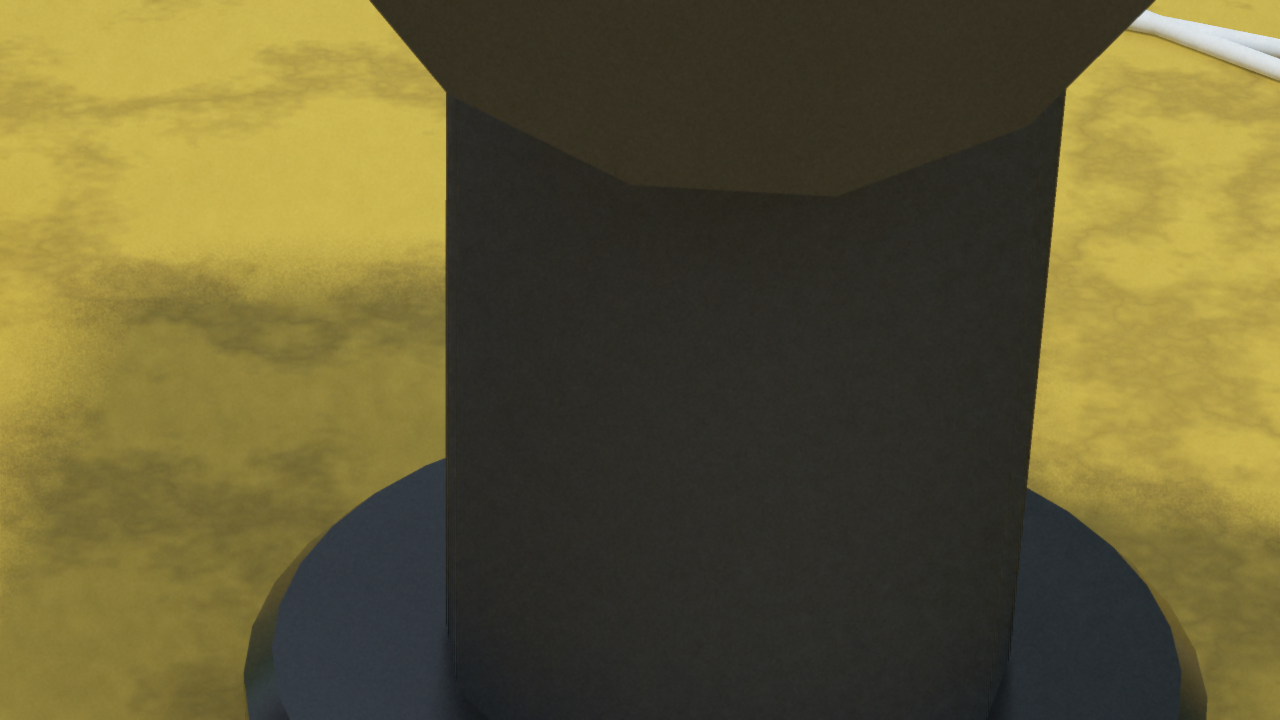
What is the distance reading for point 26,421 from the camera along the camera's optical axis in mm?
584

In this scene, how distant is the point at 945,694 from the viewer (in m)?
0.44

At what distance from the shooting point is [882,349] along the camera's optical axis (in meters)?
0.41

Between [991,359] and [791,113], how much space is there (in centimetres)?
6.4

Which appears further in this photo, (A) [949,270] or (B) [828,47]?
(A) [949,270]

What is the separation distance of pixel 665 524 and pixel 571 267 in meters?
0.04

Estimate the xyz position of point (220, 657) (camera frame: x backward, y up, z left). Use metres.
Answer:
(-0.522, -0.046, 0.065)

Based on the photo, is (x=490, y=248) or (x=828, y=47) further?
(x=490, y=248)

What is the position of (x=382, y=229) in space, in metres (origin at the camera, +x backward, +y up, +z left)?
(-0.652, 0.025, 0.050)

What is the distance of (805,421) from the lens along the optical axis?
406mm

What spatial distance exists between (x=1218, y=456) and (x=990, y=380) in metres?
0.17

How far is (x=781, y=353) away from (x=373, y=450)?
0.19 meters

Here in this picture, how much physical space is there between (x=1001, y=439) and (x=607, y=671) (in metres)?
0.06

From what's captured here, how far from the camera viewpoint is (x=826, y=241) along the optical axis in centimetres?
39.5

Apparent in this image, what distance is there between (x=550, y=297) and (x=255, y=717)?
8.3cm

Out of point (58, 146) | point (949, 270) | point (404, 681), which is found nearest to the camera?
point (949, 270)

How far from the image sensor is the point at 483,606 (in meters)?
0.44

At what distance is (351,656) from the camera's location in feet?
1.51

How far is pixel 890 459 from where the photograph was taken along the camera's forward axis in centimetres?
41.4

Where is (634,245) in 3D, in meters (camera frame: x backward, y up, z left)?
(-0.398, 0.014, 0.001)

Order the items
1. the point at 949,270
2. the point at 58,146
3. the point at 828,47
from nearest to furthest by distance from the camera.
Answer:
the point at 828,47
the point at 949,270
the point at 58,146

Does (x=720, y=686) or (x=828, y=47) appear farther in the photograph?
(x=720, y=686)

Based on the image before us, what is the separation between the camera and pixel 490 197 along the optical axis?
1.352 ft
